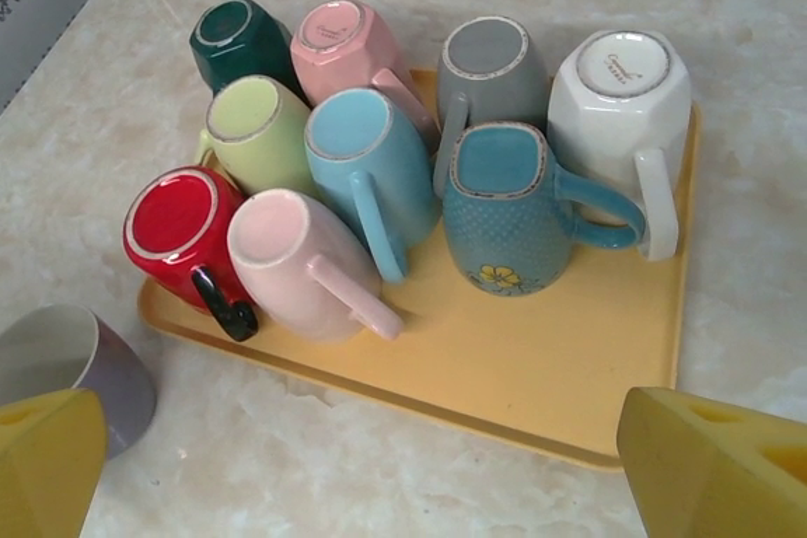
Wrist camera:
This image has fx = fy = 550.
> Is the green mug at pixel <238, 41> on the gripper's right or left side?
Left.
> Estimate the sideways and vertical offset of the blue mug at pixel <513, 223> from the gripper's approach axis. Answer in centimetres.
8.2 cm to the right / 6.3 cm down.
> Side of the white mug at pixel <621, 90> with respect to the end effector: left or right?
Right.
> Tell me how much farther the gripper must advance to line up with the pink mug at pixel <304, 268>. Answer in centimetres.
19.7 cm.
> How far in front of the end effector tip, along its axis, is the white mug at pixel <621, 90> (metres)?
0.213 m.
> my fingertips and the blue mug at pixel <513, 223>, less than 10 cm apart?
No.
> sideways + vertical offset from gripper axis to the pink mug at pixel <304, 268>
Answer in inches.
1.2 in to the left / 3.7 in down.
